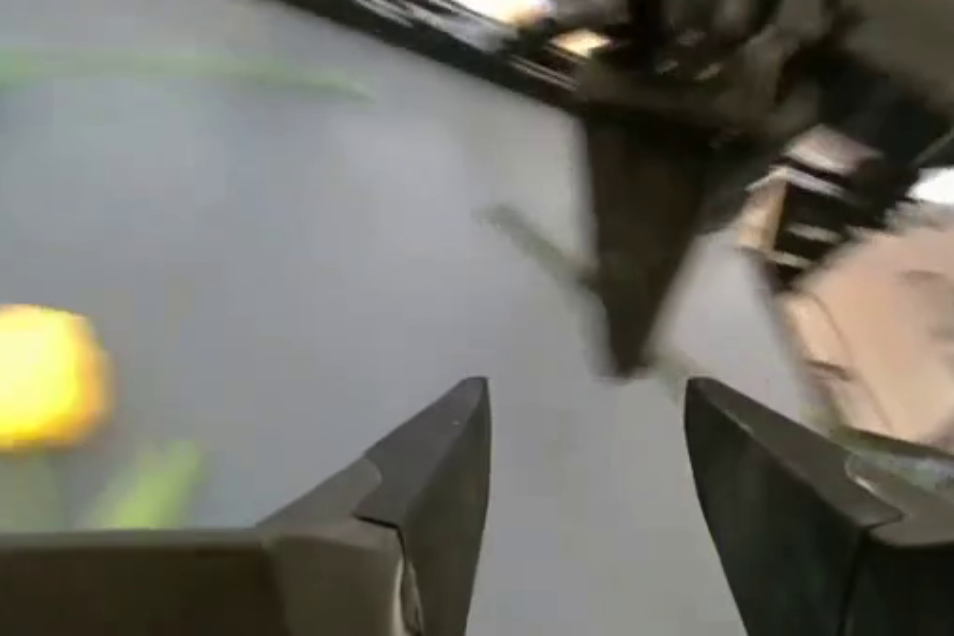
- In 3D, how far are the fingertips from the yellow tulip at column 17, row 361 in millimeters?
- approximately 171 millimetres
